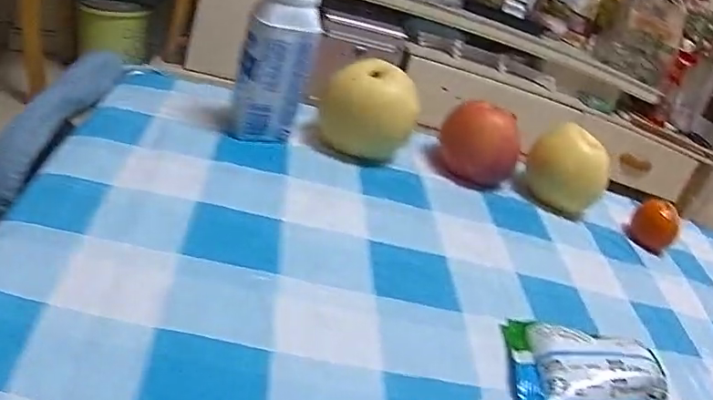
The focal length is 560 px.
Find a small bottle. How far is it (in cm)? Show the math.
Location: (282, 40)
Endpoints: (243, 46), (312, 65)
Apparent size = √((312 − 243)² + (65 − 46)²) = 72 px
Real size ≈ 5.3 cm
Distance = focal length × real size ÷ apparent size = 560 × 5.3 ÷ 72 = 41.2 cm
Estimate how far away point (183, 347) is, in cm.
25.1
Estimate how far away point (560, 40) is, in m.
1.436
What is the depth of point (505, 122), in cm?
44.2
